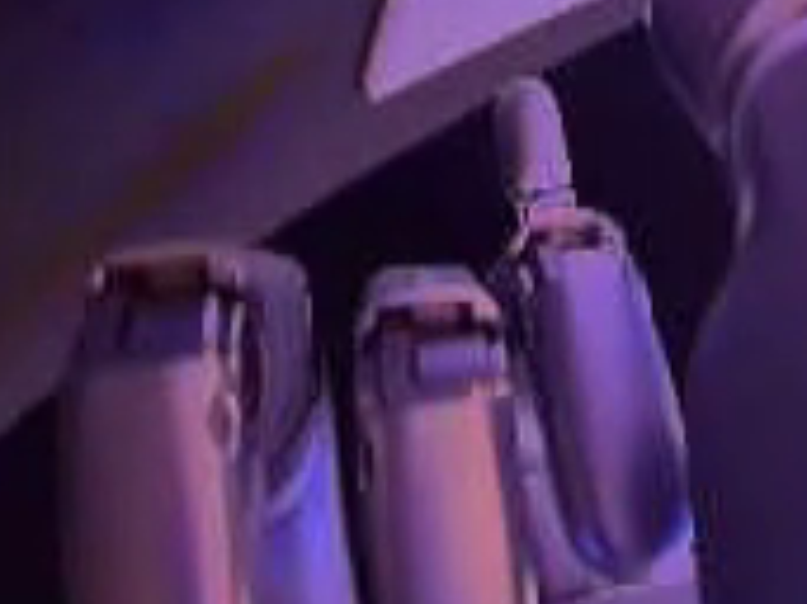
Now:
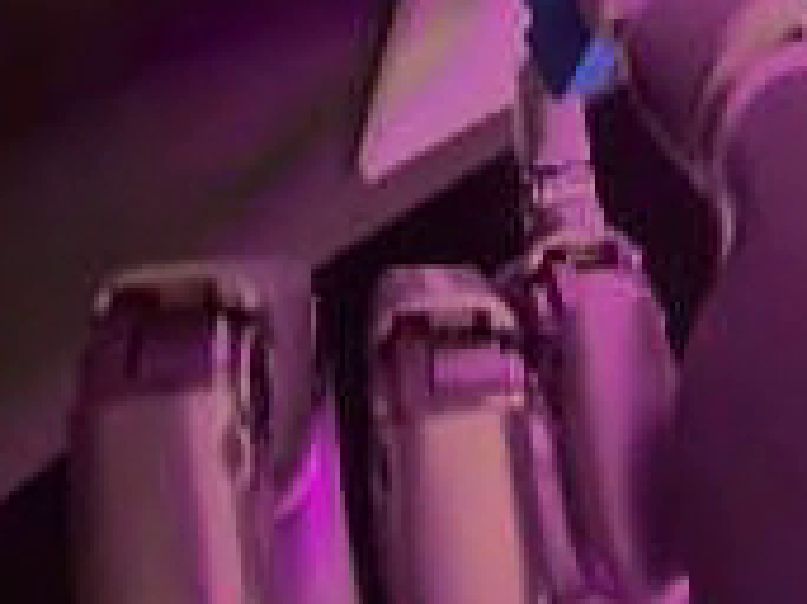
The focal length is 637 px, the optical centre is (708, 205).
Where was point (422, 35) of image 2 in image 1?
out of view
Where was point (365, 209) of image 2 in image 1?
[372, 134]
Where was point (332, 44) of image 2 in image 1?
out of view
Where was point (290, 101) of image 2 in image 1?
[305, 20]
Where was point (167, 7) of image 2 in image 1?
out of view
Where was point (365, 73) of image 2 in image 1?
out of view
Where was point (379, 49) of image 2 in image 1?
out of view
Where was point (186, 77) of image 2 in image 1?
out of view
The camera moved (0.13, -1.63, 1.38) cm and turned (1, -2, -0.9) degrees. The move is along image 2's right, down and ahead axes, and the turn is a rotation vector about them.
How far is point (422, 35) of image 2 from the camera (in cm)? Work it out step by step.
In image 1: out of view, so can't triangulate
Depth: about 13.5 cm
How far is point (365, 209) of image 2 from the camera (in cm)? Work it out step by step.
In image 1: (372, 134)
Lens distortion: too large to triangulate
Depth: about 20.7 cm
